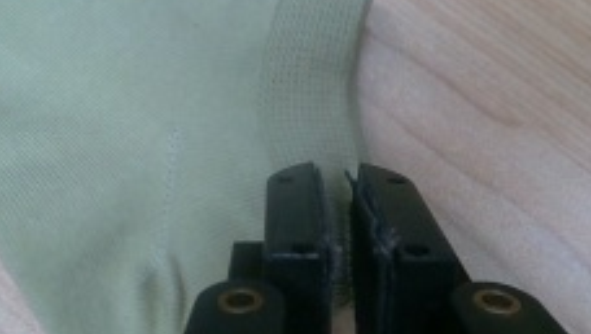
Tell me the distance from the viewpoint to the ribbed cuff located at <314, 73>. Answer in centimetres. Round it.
Its depth is about 12 centimetres.

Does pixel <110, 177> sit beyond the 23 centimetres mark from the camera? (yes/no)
No.

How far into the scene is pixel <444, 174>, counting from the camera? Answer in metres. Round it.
I'd estimate 0.13 metres.

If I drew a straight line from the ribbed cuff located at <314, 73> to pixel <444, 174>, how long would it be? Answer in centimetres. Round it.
I'd say 4 centimetres.

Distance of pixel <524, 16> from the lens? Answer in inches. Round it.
6 inches from the camera.

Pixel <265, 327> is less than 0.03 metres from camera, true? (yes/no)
No.

